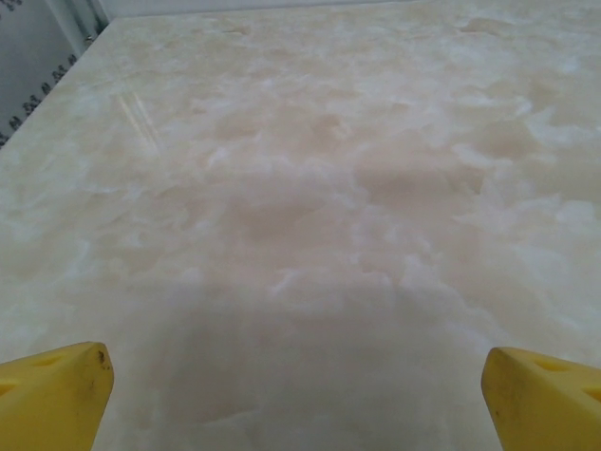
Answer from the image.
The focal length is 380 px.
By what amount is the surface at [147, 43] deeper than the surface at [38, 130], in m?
~0.073 m
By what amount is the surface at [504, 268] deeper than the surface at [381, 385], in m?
~0.027 m
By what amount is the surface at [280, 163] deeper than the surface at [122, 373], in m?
~0.074 m
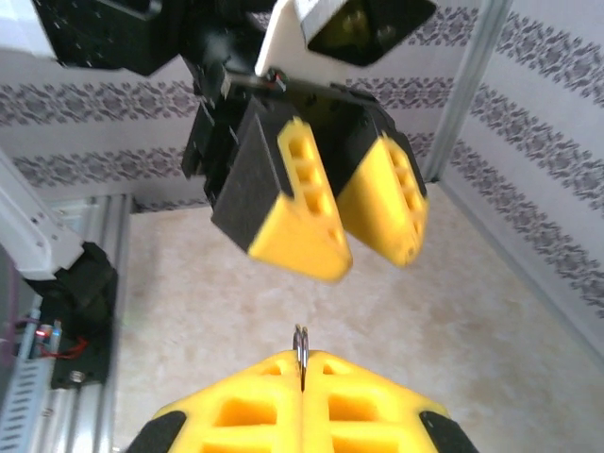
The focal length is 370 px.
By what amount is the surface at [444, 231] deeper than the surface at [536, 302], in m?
~0.122 m
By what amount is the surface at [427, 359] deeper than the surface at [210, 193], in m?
~0.380 m
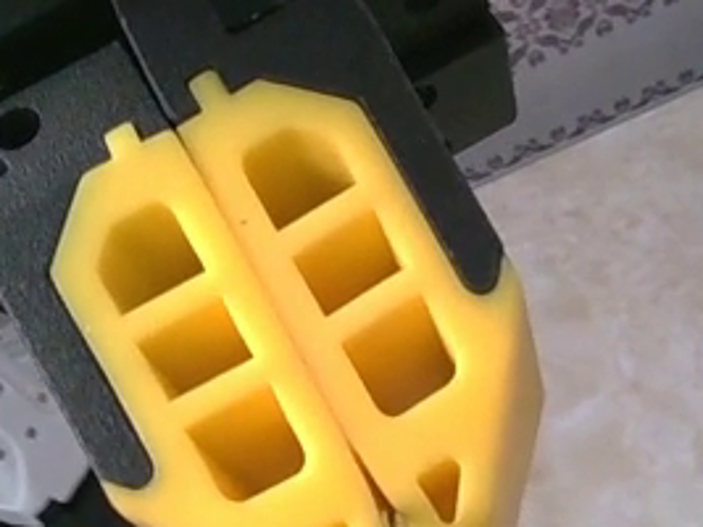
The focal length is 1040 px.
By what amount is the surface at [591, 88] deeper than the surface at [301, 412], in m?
~0.760 m
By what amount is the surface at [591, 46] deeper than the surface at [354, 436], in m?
~0.736 m
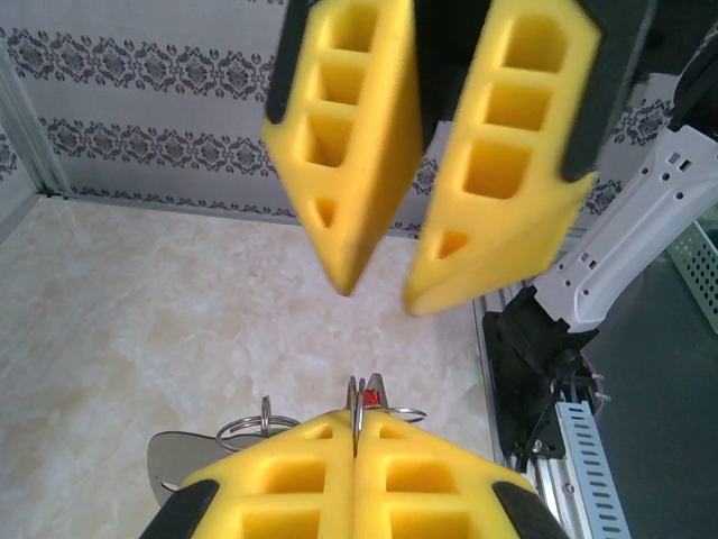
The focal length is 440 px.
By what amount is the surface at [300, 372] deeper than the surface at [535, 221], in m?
~0.466 m
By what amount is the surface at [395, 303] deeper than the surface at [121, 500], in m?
~0.198 m
